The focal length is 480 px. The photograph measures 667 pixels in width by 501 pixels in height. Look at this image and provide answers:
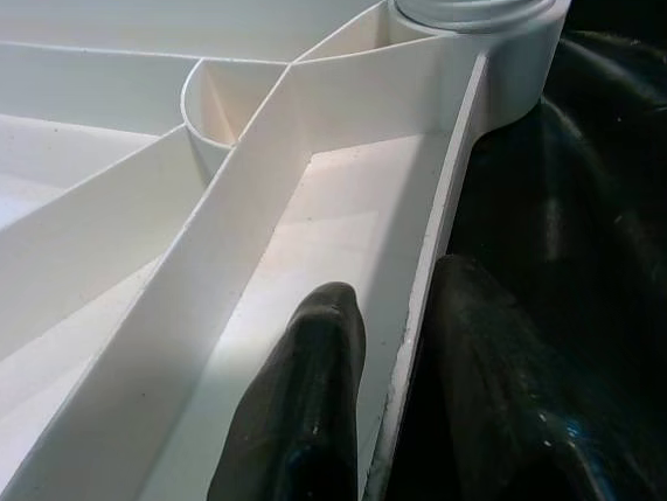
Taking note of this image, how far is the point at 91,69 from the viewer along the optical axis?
184 mm

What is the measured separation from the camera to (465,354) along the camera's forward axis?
69mm

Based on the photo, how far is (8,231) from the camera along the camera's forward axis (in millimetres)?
129

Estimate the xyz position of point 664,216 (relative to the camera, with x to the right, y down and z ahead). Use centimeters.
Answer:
(8.8, -0.9, 12.3)

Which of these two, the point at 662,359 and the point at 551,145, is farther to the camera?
the point at 551,145

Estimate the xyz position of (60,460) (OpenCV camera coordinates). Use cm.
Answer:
(-4.8, 3.7, 8.5)

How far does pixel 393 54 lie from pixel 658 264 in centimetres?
9.1

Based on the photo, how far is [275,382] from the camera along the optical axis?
6.8 centimetres

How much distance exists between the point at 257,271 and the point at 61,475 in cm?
7.1

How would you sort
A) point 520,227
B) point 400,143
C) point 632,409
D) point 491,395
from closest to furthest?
point 491,395 → point 632,409 → point 520,227 → point 400,143

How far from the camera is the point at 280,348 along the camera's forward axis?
0.08 meters

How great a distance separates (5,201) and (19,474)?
14.2cm

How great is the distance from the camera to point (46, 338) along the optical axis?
138 mm

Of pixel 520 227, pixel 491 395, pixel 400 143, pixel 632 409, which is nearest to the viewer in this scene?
pixel 491 395

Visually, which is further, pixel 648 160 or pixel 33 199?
pixel 33 199

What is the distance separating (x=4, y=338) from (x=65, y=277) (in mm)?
23

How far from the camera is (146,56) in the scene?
0.17 m

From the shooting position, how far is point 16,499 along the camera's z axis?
0.254ft

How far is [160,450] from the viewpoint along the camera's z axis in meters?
0.11

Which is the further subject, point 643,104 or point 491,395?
point 643,104

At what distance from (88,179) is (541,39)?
0.441 ft

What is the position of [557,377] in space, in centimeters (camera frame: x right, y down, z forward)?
(2.9, 1.6, 6.0)

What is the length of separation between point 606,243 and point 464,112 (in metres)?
0.05
